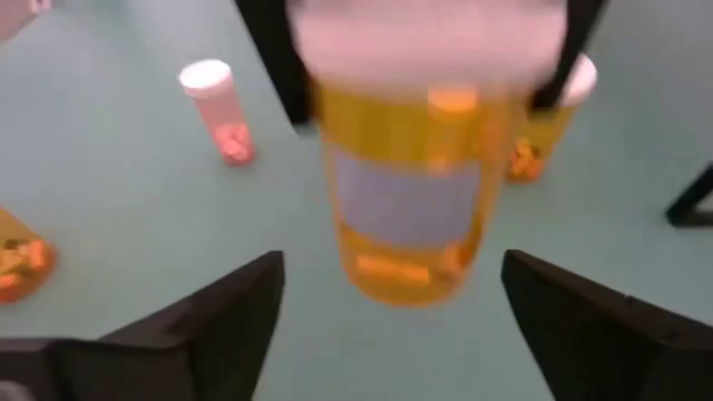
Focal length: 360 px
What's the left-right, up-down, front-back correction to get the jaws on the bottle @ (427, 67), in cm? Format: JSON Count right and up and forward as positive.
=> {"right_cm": 0.2, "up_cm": 5.6, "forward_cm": -2.9}
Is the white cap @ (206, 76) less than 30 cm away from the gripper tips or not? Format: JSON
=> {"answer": true}
